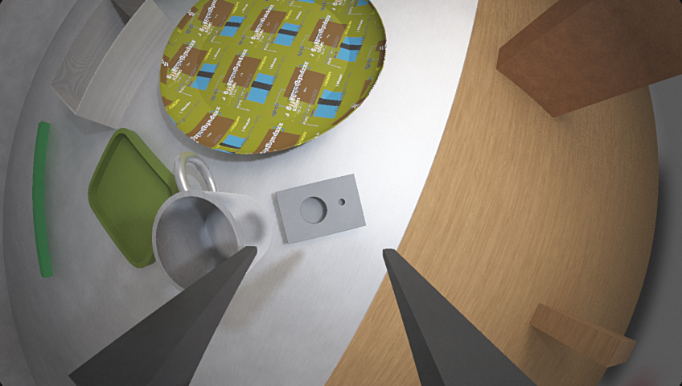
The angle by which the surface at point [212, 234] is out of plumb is 90 deg.
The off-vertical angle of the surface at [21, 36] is 0 deg.
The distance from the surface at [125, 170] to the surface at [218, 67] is 171 mm.
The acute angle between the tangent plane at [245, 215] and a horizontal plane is 90 deg.
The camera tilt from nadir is 4 deg.
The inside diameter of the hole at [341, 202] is 6 mm.
